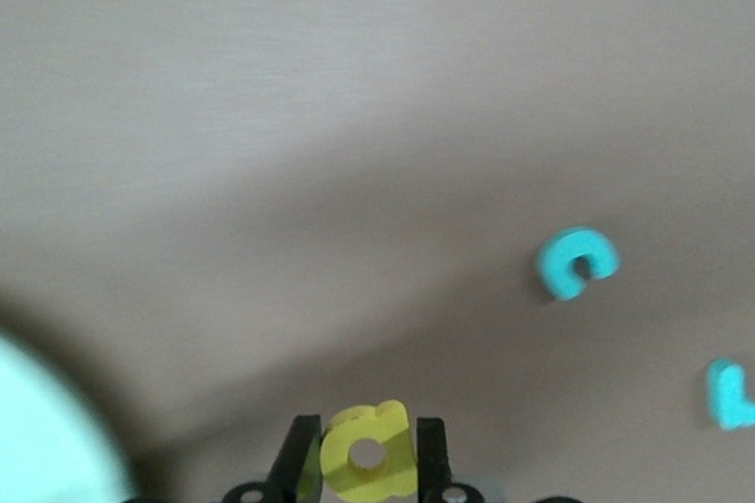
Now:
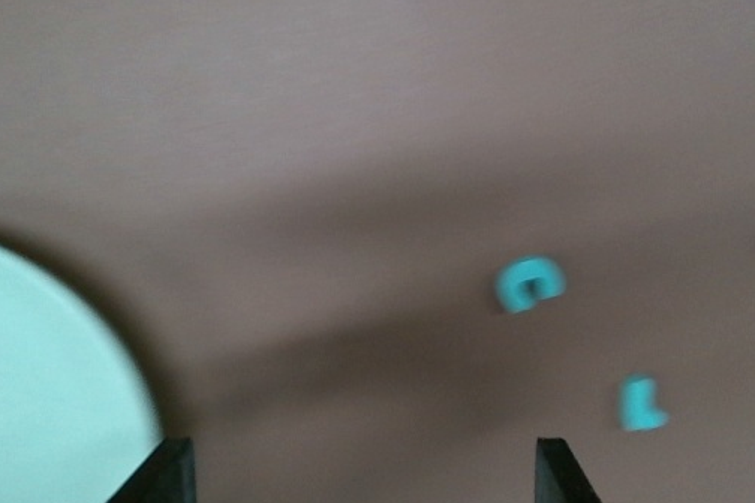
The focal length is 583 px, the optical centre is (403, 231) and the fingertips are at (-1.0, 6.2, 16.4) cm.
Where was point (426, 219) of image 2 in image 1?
[441, 195]
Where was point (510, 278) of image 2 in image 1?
[553, 257]
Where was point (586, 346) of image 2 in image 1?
[655, 331]
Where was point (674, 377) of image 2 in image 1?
out of view
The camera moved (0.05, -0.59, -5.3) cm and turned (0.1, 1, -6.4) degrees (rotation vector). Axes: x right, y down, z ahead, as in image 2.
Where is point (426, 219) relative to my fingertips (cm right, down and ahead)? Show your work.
Match in image 1: (441, 195)
Lens distortion: small
Corrected for the turn = (441, 195) rotated by (-0.1, -1, 6.4) degrees = (435, 200)
Parallax in y = 200 − 219 = -19 px
Pixels from centre = 200 − 231 = -31 px
Depth = (focal length × move down − pixels from centre × move ahead) / parallax = (583 × (-0.59) − (-31) × (-5.3)) / (-19) = (-343.97 − 164.3) / (-19) = -508.27 / (-19) = 26.8 cm
Right of the camera = (x − centre x) × depth / focal length = (426 − 403) × 26.8 / 583 = 1.1 cm
Down from the camera = (y − centre y) × depth / focal length = (219 − 231) × 26.8 / 583 = -0.6 cm
From the fingertips = (right, down, depth) − fingertips = (1.1, -0.6, 26.8) − (-1.0, 6.2, 16.4) = (2.1, -6.8, 10.4) cm
Would the fingertips close on that exact spot? no
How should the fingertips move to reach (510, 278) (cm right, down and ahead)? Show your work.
Match in image 1: (553, 257)
Lens distortion: small
Corrected for the turn = (553, 257) rotated by (-0.1, -1, 6.4) degrees = (538, 274)
Parallax in x = 538 − 510 = 28 px
Pixels from centre = 538 − 403 = 135 px
Depth = (focal length × move right − pixels from centre × move ahead) / parallax = (583 × 0.05 − 135 × (-5.3)) / 28 = (29.15 − (-715.5)) / 28 = 744.65 / 28 = 26.6 cm
Right of the camera = (x − centre x) × depth / focal length = (510 − 403) × 26.6 / 583 = 4.9 cm
Down from the camera = (y − centre y) × depth / focal length = (278 − 231) × 26.6 / 583 = 2.1 cm
From the fingertips = (right, down, depth) − fingertips = (4.9, 2.1, 26.6) − (-1.0, 6.2, 16.4) = (5.9, -4.1, 10.2) cm
Would the fingertips close on that exact spot? no
